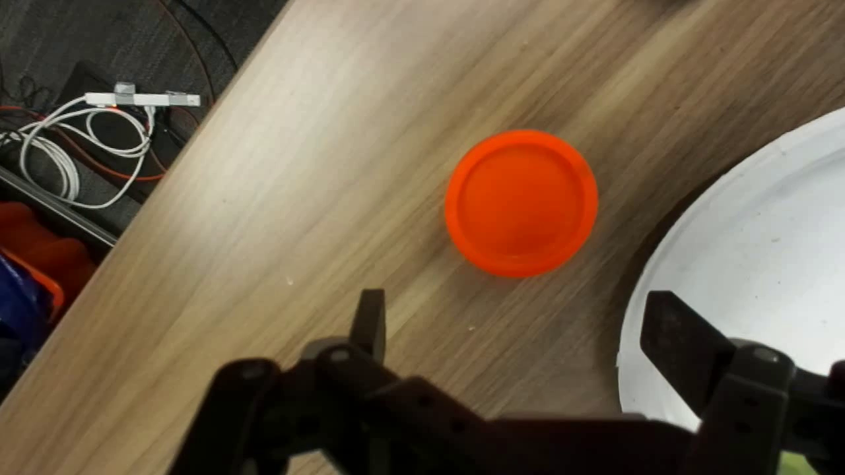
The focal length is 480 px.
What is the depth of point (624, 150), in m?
0.209
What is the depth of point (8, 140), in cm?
131.5
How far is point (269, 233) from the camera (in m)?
0.226
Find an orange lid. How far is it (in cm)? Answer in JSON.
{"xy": [520, 193], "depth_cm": 16.5}
